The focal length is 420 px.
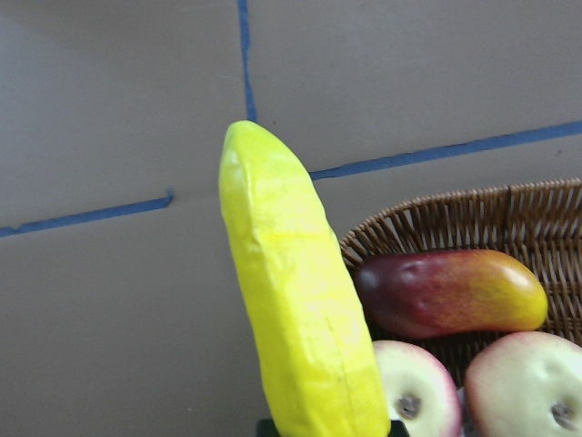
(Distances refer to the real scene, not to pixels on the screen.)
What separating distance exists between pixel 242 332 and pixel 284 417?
0.23 m

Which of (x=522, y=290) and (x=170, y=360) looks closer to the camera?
(x=522, y=290)

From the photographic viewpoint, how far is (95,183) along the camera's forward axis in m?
0.42

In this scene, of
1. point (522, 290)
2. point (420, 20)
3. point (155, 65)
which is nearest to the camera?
point (522, 290)

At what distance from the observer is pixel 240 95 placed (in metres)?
0.40

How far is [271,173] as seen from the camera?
0.485 feet

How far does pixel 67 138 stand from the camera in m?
0.44

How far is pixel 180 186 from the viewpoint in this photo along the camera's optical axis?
39.8cm

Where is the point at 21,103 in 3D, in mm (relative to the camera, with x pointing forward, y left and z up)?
(468, 302, 127)

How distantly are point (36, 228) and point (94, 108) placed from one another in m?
0.14

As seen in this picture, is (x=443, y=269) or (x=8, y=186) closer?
(x=443, y=269)

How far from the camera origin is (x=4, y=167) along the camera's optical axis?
17.87 inches

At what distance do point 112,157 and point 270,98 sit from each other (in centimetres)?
17.1

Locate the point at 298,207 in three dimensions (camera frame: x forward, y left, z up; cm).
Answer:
(14.5, -0.2, 0.3)

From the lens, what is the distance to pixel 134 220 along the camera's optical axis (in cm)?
40.2

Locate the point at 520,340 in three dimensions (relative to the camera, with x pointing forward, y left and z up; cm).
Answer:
(25.2, -13.7, -7.4)

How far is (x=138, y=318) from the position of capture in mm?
380

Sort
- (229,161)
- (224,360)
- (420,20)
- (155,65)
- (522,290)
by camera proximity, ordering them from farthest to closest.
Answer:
1. (155,65)
2. (420,20)
3. (224,360)
4. (522,290)
5. (229,161)

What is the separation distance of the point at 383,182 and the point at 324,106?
0.09m

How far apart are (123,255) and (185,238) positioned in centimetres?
6.5

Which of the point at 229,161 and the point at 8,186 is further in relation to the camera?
the point at 8,186

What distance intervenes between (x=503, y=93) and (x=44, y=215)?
44.6cm

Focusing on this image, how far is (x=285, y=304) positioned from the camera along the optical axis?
12.9 centimetres
